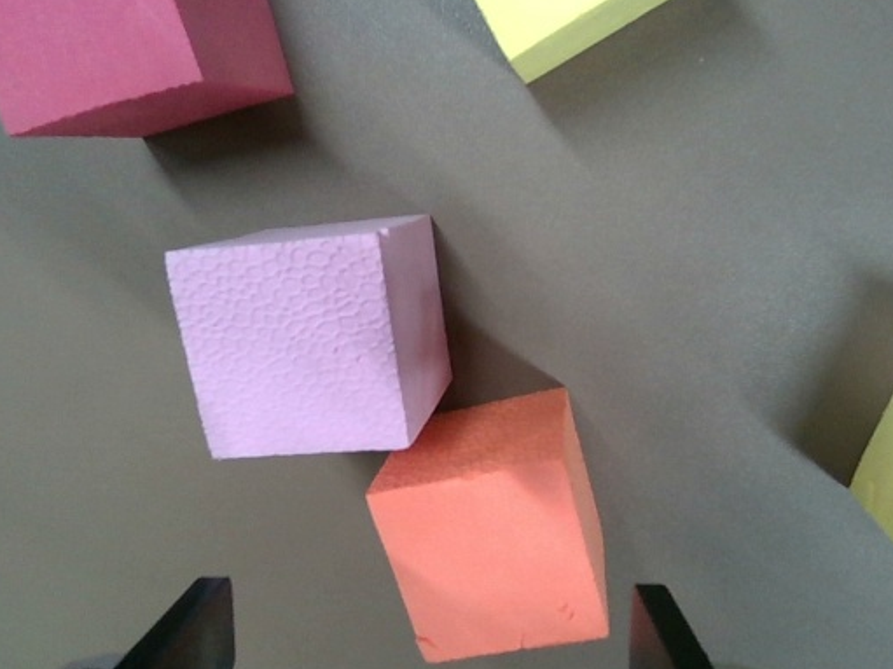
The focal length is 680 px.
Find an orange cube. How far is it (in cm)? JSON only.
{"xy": [495, 524], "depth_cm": 19.4}
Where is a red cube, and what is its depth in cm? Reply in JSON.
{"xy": [103, 25], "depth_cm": 16.7}
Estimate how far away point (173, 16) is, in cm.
16.4
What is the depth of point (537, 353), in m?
0.239
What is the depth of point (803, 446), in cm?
23.7
